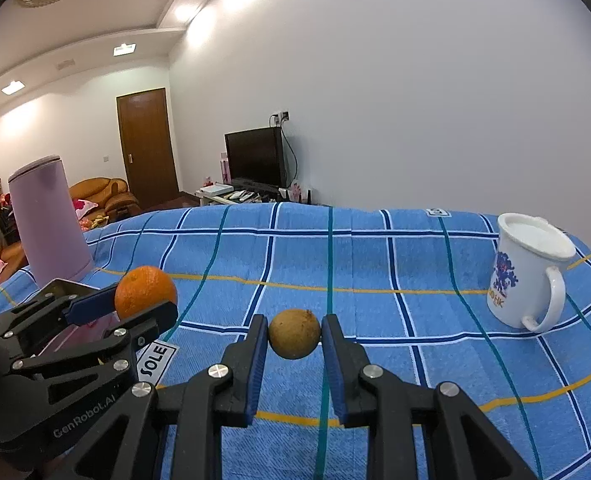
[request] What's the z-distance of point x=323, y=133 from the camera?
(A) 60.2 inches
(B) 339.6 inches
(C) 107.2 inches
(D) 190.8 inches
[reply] (A) 60.2 inches
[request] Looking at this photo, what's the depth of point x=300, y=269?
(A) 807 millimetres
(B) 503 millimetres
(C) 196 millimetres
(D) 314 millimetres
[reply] (D) 314 millimetres
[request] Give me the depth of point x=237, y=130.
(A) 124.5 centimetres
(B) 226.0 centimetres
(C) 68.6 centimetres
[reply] (B) 226.0 centimetres
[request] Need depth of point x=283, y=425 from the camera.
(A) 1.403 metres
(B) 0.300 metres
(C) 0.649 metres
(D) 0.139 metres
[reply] (D) 0.139 metres
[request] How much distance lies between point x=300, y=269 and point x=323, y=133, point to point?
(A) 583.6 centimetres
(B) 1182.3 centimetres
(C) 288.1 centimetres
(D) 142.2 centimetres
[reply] (D) 142.2 centimetres
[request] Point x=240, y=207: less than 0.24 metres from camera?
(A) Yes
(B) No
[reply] (B) No
